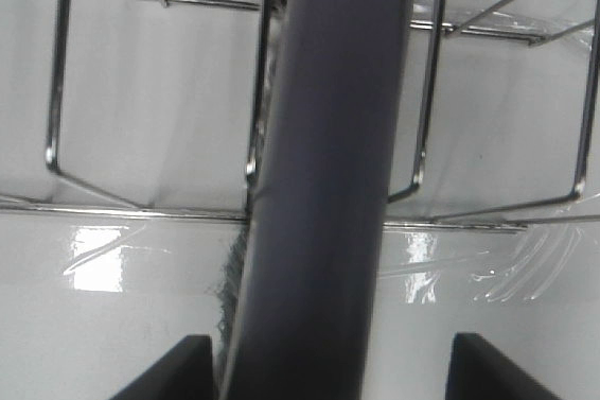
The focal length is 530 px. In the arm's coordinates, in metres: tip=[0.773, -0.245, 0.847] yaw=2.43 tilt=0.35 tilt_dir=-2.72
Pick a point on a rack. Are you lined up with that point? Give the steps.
Rack: at (426, 118)
Where the gripper would land: (292, 306)
Gap right in the image: about 0.051 m
Gap up in the image: about 0.073 m
Image right, in the arm's axes = (cos(yaw), sin(yaw)) = (cos(2.43), sin(2.43)) = (-0.757, 0.653)
Image up, in the arm's axes = (-sin(yaw), cos(yaw)) = (-0.653, -0.757)
Move = gap right * image right + gap up * image up = 0.051 * (-0.757, 0.653) + 0.073 * (-0.653, -0.757) = (-0.086, -0.022) m
Target = tip + move = (0.773, -0.245) + (-0.086, -0.022) = (0.687, -0.267) m
Distance to move = sqrt((-0.086)^2 + (-0.022)^2) = 0.089 m
Lined up (within 0.02 m)? 0.089 >= 0.02, so no
